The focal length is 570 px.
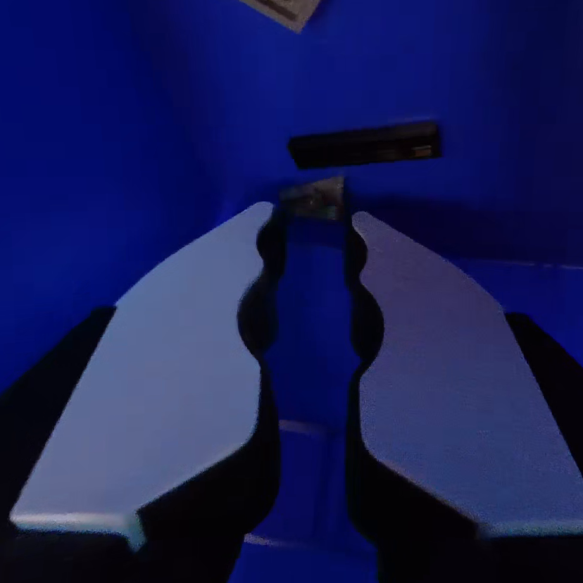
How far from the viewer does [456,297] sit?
9.6cm

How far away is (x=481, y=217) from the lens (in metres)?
0.13

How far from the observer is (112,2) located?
93mm

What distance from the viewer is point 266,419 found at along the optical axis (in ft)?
0.25

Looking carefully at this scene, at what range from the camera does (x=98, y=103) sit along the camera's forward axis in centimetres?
9.5

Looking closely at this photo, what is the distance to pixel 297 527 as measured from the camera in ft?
0.43

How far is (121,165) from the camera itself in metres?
0.10

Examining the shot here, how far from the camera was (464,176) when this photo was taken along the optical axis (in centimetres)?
12.0

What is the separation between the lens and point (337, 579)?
0.415 ft
